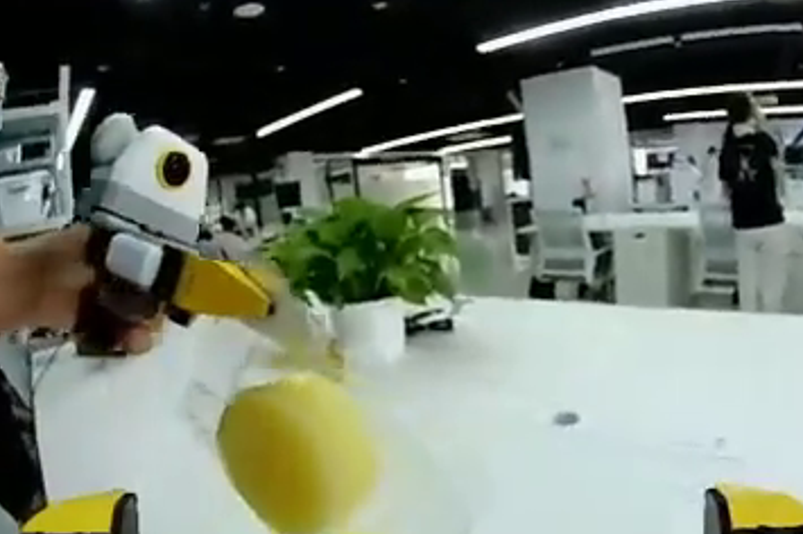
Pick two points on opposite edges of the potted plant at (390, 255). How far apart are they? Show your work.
Real size ≈ 27.0 cm
Edges: (329, 305), (438, 217)
Apparent size = √((438 - 329)² + (305 - 217)²) = 140 px
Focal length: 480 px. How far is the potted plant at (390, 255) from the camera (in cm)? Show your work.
Depth = focal length × real size / apparent size = 480 × 27.0 / 140 = 92.6 cm
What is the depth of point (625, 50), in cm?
467.9
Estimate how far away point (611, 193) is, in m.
5.293
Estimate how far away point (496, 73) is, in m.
5.373
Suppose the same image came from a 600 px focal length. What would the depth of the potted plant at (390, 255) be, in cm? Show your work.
Depth = focal length × real size / apparent size = 600 × 27.0 / 140 = 115.7 cm
